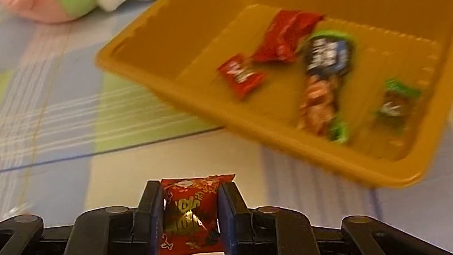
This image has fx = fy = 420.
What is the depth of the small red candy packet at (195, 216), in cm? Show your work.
Actual span: about 2.6 cm
Edges: (195, 253), (197, 177)
Apparent span = sqrt((197 - 195)^2 + (253 - 177)^2) = 76 px
Distance = focal length * actual span / apparent span = 420 * 2.6 / 76 = 14.4 cm
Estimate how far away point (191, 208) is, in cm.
13.3
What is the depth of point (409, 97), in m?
0.28
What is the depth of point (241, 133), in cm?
32.8
